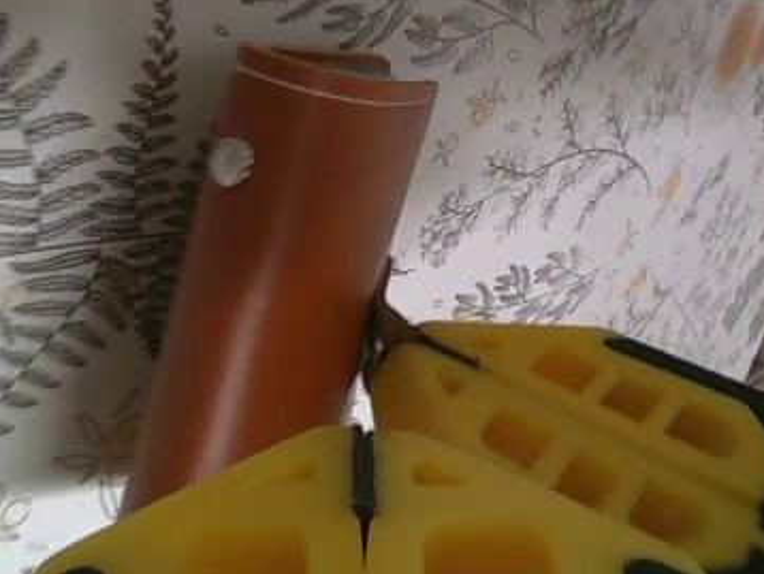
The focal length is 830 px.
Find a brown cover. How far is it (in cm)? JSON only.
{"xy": [284, 261], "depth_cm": 13.1}
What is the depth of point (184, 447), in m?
0.137
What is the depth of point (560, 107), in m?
0.255
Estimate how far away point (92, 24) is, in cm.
12.8
